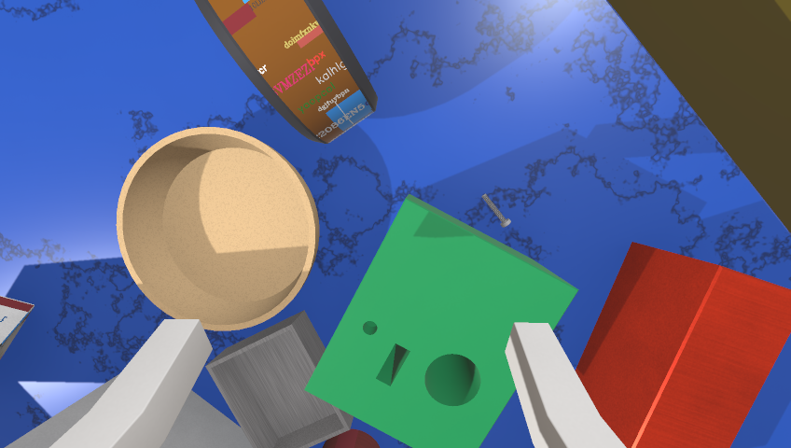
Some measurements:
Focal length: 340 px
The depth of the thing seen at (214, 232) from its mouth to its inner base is 0.9 inches.
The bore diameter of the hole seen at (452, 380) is 0.9 inches.
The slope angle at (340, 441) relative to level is 85 degrees.
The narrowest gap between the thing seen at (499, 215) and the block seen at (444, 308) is 0.3 inches.
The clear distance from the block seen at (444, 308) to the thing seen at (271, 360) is 0.4 inches.
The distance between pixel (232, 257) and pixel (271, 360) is 2.7 inches.
